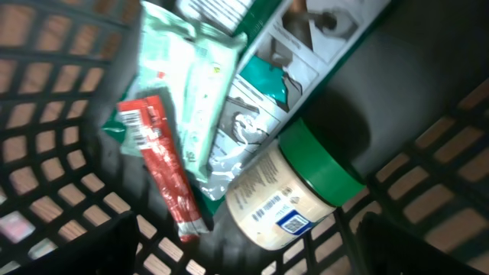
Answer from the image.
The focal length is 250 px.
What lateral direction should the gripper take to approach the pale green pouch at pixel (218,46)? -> left
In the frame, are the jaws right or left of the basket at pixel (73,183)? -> right
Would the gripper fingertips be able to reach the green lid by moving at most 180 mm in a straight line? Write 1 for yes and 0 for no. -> 1
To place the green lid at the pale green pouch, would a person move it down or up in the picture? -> up
